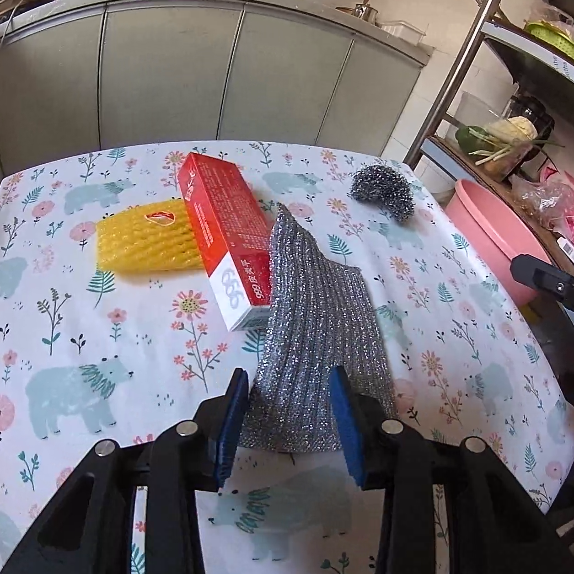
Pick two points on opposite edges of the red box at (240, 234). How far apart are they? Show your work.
Actual size ~ 4.2 cm
Endpoints: (199, 248), (269, 226)
Apparent size = sqrt((269 - 199)**2 + (248 - 226)**2) = 73 px
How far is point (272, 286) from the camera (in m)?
0.144
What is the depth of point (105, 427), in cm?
10.2
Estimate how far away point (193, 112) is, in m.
0.699
